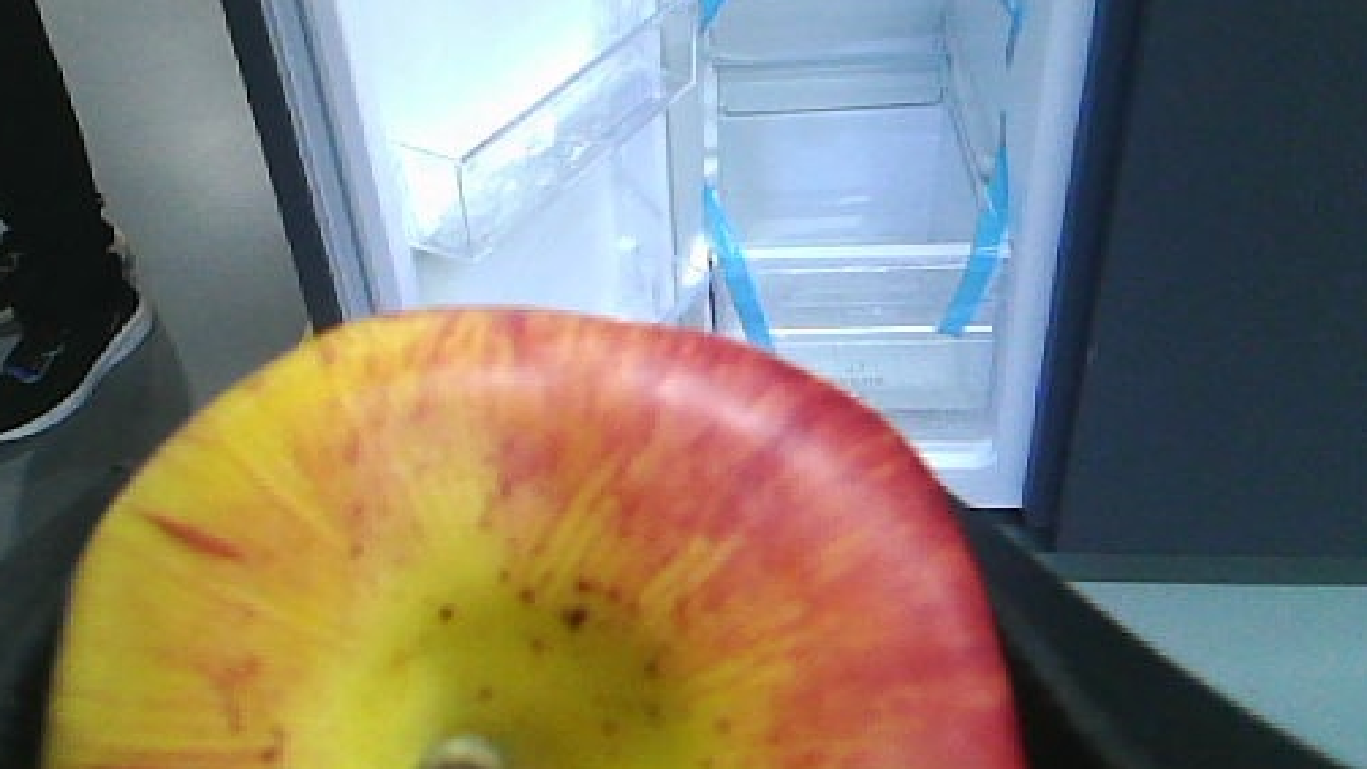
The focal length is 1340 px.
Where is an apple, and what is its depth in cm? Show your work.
Pixel: (536, 645)
Edges: (66, 619), (990, 619)
Apparent size = 990 - 66 = 924 px
Actual size: about 5.9 cm
Depth = focal length * actual size / apparent size = 1340 * 5.9 / 924 = 8.6 cm
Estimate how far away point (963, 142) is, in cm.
149.4
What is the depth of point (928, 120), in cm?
158.0
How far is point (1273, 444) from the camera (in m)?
1.290
